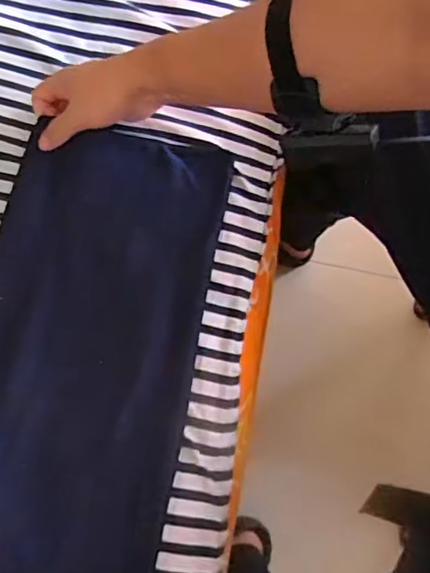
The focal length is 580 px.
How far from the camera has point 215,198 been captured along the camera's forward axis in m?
0.55

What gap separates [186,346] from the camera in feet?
1.75

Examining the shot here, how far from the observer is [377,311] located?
1.04 m

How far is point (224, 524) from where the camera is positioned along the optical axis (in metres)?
0.52

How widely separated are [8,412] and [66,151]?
0.765 ft

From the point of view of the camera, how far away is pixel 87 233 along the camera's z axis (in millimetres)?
537

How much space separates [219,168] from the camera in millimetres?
556

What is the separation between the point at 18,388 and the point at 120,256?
13.8 centimetres

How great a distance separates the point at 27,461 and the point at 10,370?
0.07 metres

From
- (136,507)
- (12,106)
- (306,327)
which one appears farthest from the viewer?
(306,327)

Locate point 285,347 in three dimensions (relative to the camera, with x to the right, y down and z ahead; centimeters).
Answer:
(12.1, 9.4, 103.8)

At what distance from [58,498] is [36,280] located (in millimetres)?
179

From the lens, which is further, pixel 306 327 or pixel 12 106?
pixel 306 327

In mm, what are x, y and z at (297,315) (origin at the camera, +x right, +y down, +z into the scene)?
(143, 41, 1036)

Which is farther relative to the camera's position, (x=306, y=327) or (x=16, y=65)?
(x=306, y=327)

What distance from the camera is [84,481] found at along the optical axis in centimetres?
50.7

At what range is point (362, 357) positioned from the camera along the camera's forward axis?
3.433ft

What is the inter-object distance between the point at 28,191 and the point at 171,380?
0.725 feet

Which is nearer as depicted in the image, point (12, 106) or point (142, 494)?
point (142, 494)

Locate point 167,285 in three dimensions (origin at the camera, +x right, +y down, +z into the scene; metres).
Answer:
(-0.043, -0.006, 0.536)

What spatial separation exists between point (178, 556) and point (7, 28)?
51.8 centimetres

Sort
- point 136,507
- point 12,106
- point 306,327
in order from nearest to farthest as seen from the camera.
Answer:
point 136,507, point 12,106, point 306,327

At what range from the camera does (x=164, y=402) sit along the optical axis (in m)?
0.52
